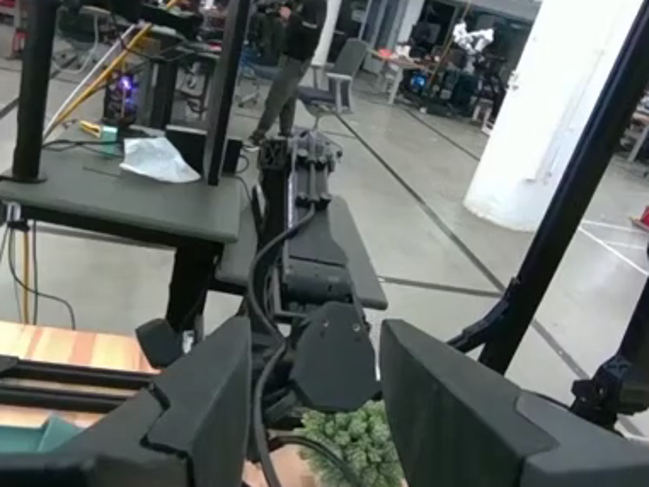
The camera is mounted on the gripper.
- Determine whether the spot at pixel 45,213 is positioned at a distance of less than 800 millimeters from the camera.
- no
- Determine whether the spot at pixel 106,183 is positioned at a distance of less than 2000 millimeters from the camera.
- yes
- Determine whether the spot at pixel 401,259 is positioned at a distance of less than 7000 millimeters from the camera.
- yes
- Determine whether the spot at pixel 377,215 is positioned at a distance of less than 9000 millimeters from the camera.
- yes
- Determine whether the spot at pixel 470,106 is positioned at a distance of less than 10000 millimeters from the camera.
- yes
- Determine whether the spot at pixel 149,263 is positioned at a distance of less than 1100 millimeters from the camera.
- no
